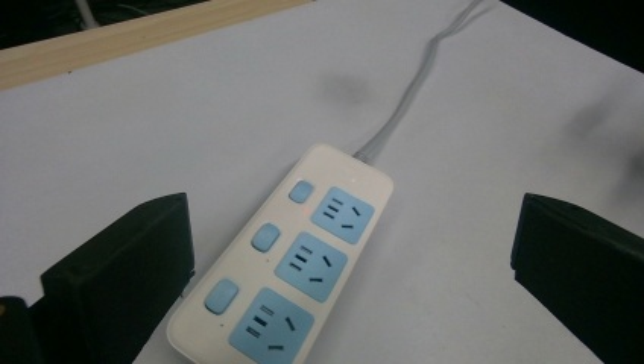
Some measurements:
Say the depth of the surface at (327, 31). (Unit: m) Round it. approx. 0.41m
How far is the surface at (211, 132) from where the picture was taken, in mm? approx. 288mm
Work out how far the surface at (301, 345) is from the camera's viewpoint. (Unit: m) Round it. approx. 0.17m
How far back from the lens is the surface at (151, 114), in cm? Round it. approx. 29cm
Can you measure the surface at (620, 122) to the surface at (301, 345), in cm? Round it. approx. 44cm
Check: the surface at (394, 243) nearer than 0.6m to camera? yes
